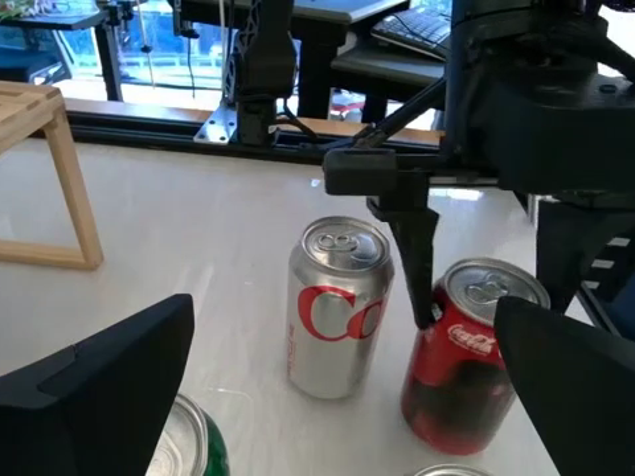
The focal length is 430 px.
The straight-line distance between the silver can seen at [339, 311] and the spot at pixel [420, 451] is 4.7 inches.
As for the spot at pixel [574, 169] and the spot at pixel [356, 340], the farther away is the spot at pixel [356, 340].
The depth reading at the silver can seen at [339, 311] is 9.8 inches.
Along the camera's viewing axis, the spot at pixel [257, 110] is 22.7 inches out.
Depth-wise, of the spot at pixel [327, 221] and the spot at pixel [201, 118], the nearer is the spot at pixel [327, 221].
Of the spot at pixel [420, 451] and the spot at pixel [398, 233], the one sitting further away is the spot at pixel [420, 451].
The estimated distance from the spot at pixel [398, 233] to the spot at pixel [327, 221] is 2.6 inches.
